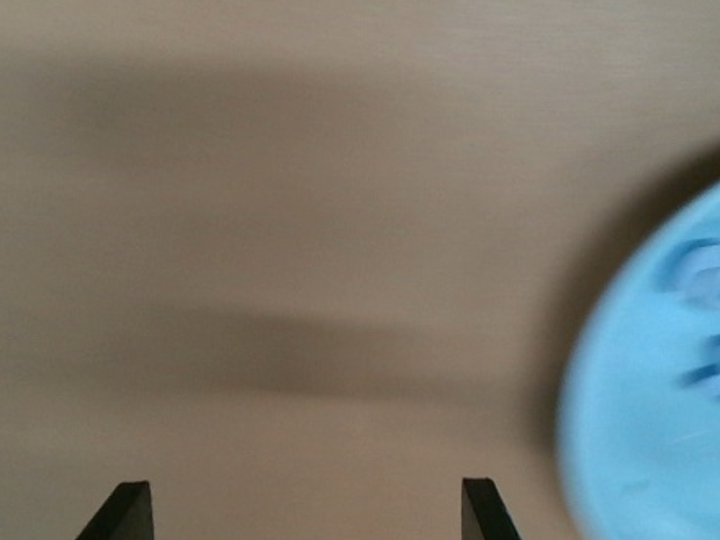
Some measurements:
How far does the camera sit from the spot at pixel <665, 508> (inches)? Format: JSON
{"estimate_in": 9.8}
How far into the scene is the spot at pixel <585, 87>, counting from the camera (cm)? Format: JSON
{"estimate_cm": 20.9}
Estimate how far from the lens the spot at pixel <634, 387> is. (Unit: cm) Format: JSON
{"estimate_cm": 23.4}
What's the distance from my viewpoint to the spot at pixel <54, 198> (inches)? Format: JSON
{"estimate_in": 8.7}
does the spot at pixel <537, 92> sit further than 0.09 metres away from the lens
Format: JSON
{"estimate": true}
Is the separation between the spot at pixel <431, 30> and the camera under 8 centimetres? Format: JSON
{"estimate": false}
